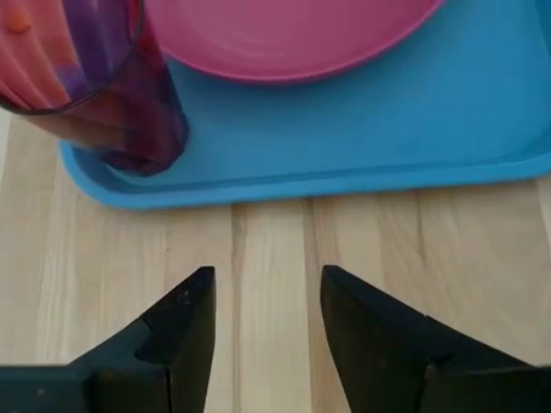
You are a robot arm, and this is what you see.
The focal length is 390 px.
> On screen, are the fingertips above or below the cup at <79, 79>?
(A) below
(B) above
A
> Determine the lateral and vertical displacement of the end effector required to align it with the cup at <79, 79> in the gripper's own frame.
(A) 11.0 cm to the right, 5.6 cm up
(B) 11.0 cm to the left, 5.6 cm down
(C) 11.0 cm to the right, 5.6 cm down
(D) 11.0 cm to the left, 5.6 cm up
D
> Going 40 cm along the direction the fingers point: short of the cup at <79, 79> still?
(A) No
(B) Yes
A
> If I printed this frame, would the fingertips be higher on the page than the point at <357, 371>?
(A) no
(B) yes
B
